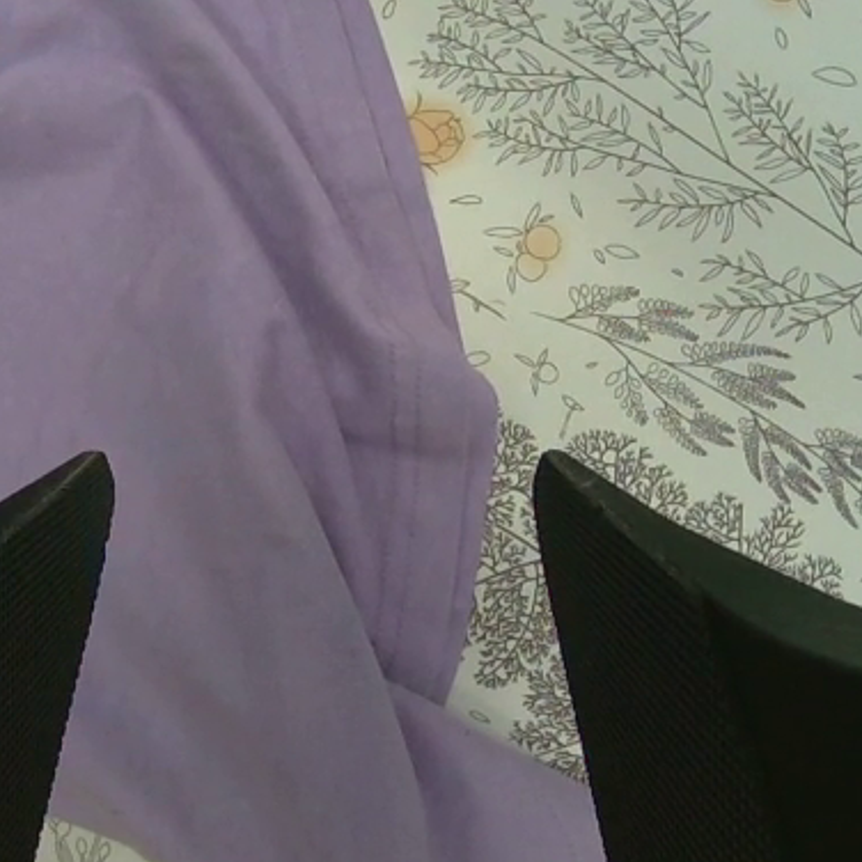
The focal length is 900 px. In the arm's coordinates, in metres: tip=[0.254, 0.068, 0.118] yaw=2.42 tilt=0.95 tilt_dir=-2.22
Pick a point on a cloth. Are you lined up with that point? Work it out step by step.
Cloth: at (3, 168)
Where the gripper would land if lowered vertically: (356, 454)
Offset right in the image: about -0.106 m
Offset up in the image: about 0.084 m
Image right, in the arm's axes = (cos(yaw), sin(yaw)) = (cos(2.42), sin(2.42)) = (-0.751, 0.661)
Image up, in the arm's axes = (-sin(yaw), cos(yaw)) = (-0.661, -0.751)
Move = offset right * image right + offset up * image up = -0.106 * (-0.751, 0.661) + 0.084 * (-0.661, -0.751) = (0.024, -0.133) m
Goal = tip + move = (0.254, 0.068) + (0.024, -0.133) = (0.278, -0.065) m
Distance to move = sqrt(0.024^2 + (-0.133)^2) = 0.135 m
Lined up (within 0.02 m)? 0.135 >= 0.02, so no
